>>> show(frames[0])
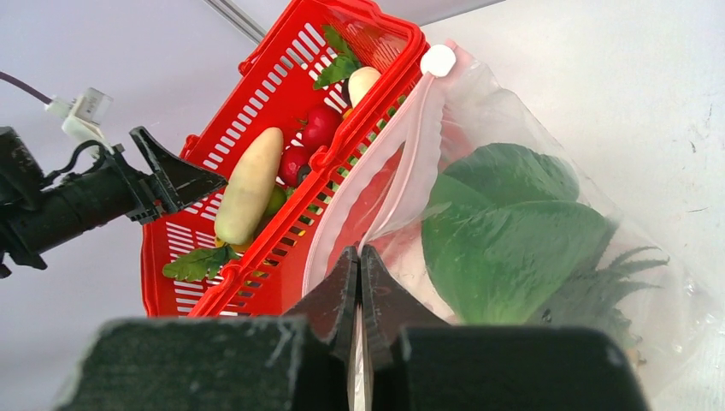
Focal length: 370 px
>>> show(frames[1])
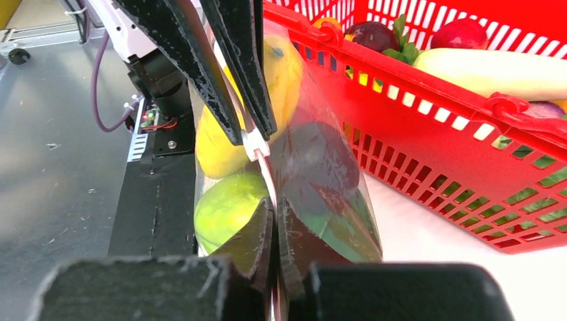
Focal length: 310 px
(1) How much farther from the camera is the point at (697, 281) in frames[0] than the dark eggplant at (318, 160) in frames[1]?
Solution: 13.2 cm
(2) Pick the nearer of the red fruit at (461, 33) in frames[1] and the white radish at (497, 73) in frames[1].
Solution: The white radish
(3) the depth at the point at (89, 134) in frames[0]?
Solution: About 38.9 cm
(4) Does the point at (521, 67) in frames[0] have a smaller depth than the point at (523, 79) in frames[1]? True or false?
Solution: False
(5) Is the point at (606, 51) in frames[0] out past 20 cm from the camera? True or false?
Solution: True
